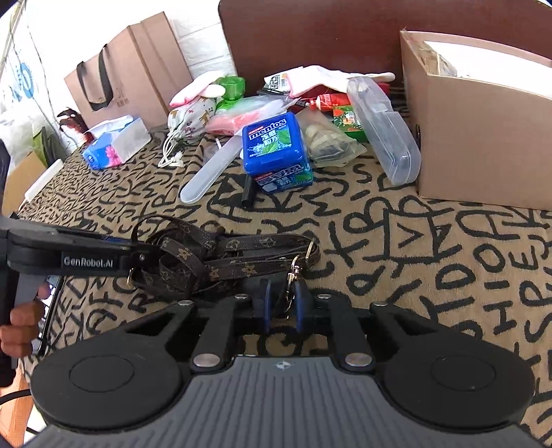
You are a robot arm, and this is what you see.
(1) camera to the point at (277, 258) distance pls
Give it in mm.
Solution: 152 millimeters.
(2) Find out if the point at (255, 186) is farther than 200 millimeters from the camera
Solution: Yes.
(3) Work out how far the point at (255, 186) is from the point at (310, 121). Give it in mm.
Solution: 128 millimeters.
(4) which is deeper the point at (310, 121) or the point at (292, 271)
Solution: The point at (310, 121).
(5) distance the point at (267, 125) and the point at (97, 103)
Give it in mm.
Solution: 501 millimeters.
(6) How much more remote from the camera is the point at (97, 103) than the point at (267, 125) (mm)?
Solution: 206 millimeters.
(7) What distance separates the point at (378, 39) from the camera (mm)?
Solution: 321 millimeters.
